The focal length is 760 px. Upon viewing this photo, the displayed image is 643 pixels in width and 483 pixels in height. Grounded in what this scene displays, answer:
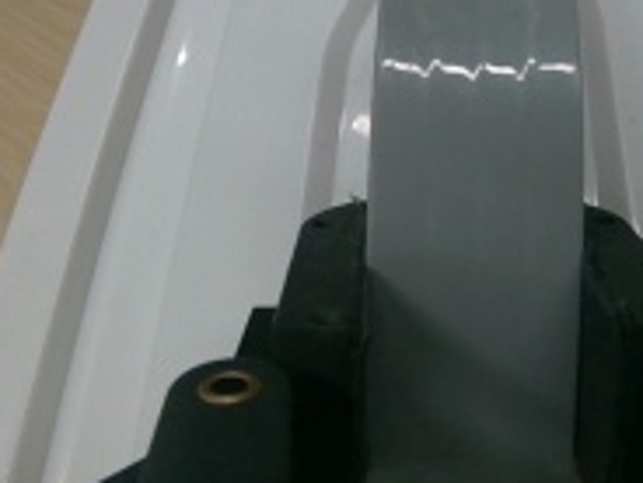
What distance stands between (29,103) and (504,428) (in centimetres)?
34.2

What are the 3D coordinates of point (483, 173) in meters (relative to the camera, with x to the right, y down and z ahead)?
(0.020, -0.008, 0.092)

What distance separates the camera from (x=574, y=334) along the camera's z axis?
0.090 m

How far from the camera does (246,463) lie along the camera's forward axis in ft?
0.211

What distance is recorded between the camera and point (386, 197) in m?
0.094

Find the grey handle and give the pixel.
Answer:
[473, 57]

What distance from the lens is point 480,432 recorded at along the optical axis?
94mm

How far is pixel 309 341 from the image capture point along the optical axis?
0.257ft

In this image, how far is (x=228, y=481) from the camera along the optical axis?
6.2 centimetres

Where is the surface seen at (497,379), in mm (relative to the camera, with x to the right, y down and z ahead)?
(22, 17, 92)

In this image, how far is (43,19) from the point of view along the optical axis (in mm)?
409

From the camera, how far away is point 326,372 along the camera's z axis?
0.078 m
